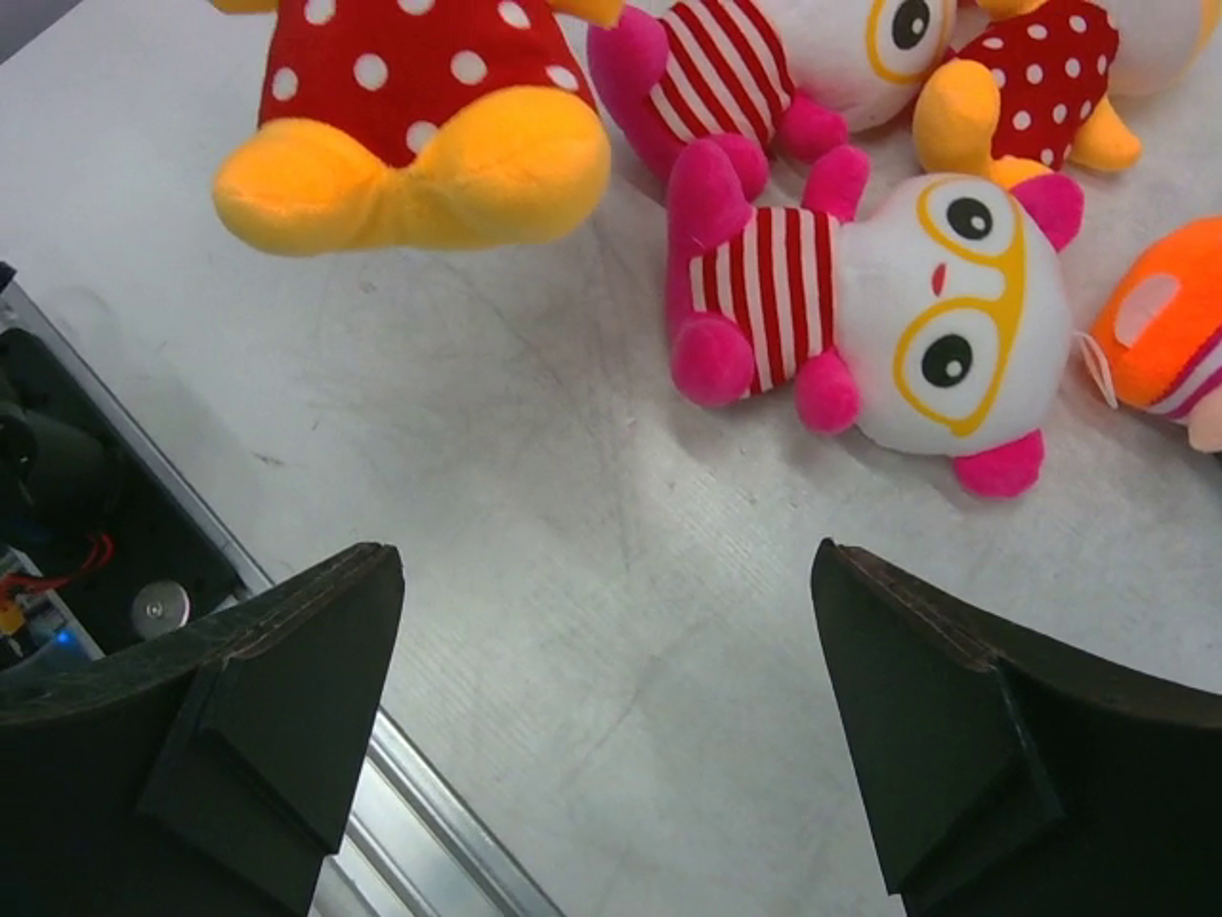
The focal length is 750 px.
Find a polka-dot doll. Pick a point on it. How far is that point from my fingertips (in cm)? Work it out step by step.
Where the fingertips would meet: at (592, 550), depth ≈ 14.9 cm
Polka-dot doll: at (426, 123), depth ≈ 18.2 cm
Forward = object depth - fingertip depth = 18.2 - 14.9 = 3.3 cm
Right of the fingertips ≈ -4.1 cm
Down from the fingertips ≈ -10.0 cm
Straight-line distance = √(forward² + right² + down²) = √(3.3² + (-4.1)² + (-10.0)²) = 11.3 cm
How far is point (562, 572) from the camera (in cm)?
36.4
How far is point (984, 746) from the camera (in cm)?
7.9
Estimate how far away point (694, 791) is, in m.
0.337
